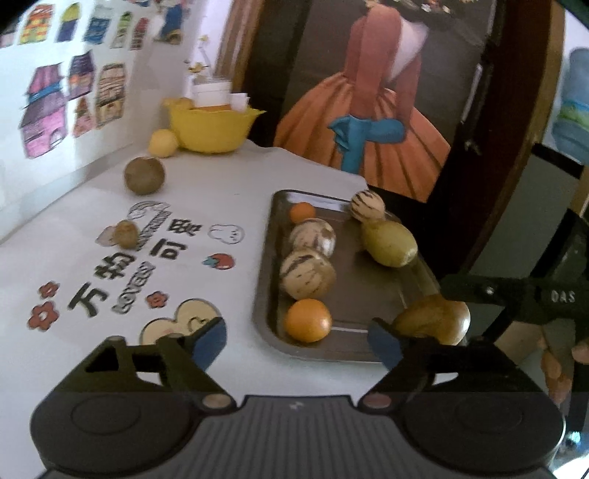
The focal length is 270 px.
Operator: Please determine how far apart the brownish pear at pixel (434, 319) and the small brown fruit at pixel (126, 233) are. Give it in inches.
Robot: Roughly 11.3 in
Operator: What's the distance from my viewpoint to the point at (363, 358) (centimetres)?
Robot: Roughly 18.7 cm
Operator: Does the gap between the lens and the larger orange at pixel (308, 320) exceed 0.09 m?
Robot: Yes
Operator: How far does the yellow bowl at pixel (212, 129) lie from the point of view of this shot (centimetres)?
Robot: Roughly 46.0 cm
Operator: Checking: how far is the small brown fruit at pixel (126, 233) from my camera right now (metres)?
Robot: Roughly 0.226 m
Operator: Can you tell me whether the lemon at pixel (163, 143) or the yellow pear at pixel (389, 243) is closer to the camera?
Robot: The yellow pear
